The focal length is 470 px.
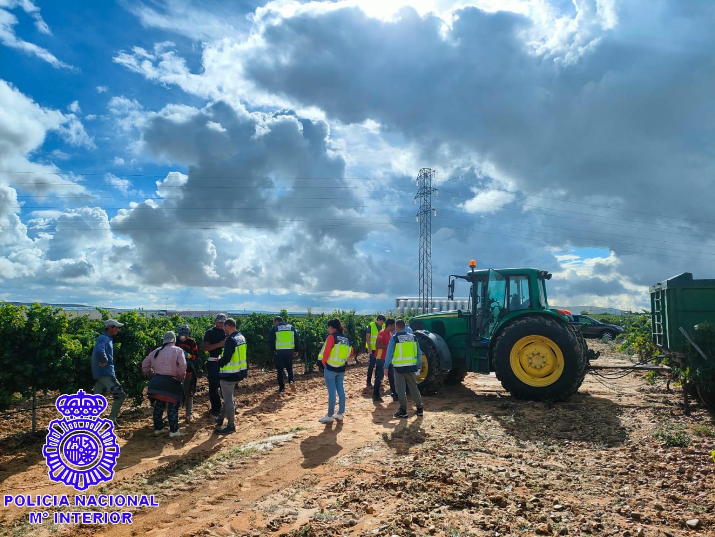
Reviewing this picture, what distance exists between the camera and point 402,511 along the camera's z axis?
398cm

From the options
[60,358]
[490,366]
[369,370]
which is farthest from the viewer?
[369,370]

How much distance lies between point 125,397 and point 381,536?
571 centimetres

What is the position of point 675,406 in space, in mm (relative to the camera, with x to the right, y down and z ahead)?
(5516, 2393, 8180)

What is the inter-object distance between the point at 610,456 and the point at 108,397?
9.36m

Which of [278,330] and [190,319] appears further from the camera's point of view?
[190,319]

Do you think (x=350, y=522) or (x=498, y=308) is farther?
(x=498, y=308)

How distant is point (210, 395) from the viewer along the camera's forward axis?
8.09m

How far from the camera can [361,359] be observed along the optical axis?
19.9 meters

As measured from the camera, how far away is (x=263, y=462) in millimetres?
5820

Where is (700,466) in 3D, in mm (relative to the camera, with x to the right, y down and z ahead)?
(3638, 2098, 5012)

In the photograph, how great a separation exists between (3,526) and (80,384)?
134 inches

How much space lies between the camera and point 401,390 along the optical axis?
7.93 m

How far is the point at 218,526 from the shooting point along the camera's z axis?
4.01 meters

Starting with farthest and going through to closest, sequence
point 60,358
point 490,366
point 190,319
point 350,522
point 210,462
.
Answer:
point 190,319, point 490,366, point 60,358, point 210,462, point 350,522

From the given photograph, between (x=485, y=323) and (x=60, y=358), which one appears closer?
(x=60, y=358)

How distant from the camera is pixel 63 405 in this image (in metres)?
5.62

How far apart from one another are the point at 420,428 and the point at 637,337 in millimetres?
9204

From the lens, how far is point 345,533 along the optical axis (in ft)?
12.0

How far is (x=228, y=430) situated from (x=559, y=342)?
5.69m

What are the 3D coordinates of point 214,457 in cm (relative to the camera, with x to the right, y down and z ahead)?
(-186, 244, 612)

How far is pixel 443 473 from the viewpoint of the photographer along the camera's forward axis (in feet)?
15.8

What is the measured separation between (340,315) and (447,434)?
52.8 ft
